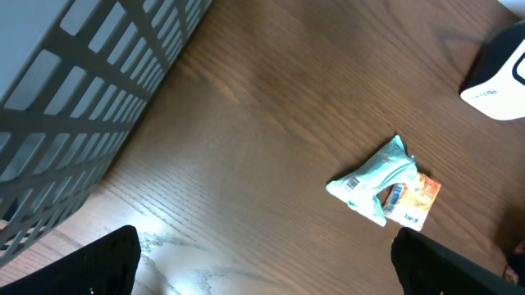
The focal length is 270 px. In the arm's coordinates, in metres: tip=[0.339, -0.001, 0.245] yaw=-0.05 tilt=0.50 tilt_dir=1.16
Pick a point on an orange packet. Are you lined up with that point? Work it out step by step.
Orange packet: pixel (408, 201)
Going straight down, the gripper lands at: (226, 175)
Offset right in the image ≈ 0.242 m
Offset up in the image ≈ -0.035 m
Image right, in the arm's axes = (cos(yaw), sin(yaw)) = (cos(-0.05), sin(-0.05)) = (0.999, -0.050)
Image up, in the arm's axes = (-sin(yaw), cos(yaw)) = (0.050, 0.999)
Move = offset right × image right + offset up × image up = 0.242 × (0.999, -0.050) + (-0.035) × (0.050, 0.999) = (0.240, -0.047) m
New position = tip + move = (0.339, -0.001) + (0.240, -0.047) = (0.579, -0.048) m
Distance to move = √(0.240² + (-0.047)²) = 0.245 m
Lined up (within 0.02 m)? 0.245 ≥ 0.02, so no
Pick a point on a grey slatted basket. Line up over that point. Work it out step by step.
Grey slatted basket: pixel (74, 102)
Going straight down, the gripper lands at: (226, 175)
Offset right in the image ≈ -0.092 m
Offset up in the image ≈ 0.058 m
Image right, in the arm's axes = (cos(yaw), sin(yaw)) = (cos(-0.05), sin(-0.05)) = (0.999, -0.050)
Image up, in the arm's axes = (-sin(yaw), cos(yaw)) = (0.050, 0.999)
Move = offset right × image right + offset up × image up = -0.092 × (0.999, -0.050) + 0.058 × (0.050, 0.999) = (-0.089, 0.063) m
New position = tip + move = (0.339, -0.001) + (-0.089, 0.063) = (0.250, 0.062) m
Distance to move = √((-0.089)² + 0.063²) = 0.109 m
Lined up to begin with (within 0.02 m)? 0.109 ≥ 0.02, so no
